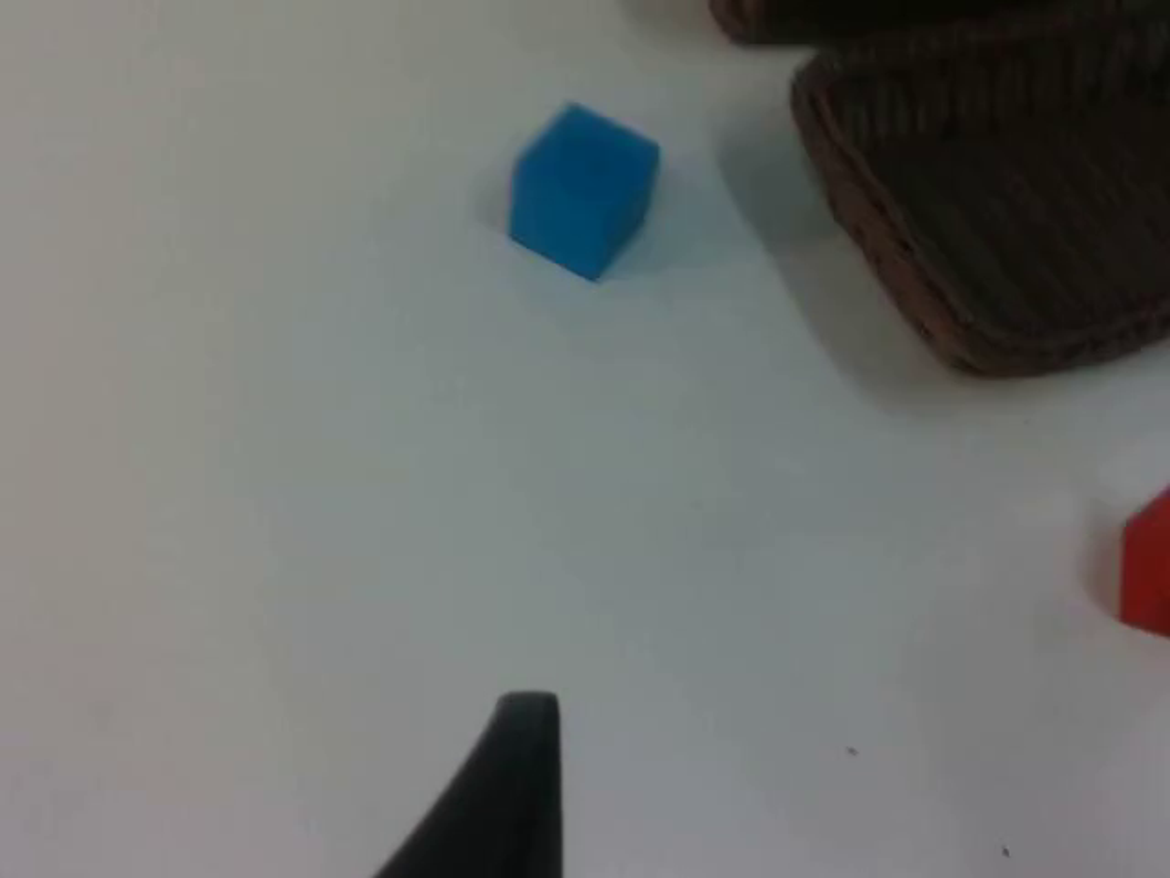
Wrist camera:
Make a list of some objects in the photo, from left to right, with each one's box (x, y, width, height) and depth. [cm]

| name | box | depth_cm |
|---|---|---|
| blue cube | [510, 104, 150, 178] | 48.3 |
| brown wicker basket | [792, 13, 378, 362] | 56.2 |

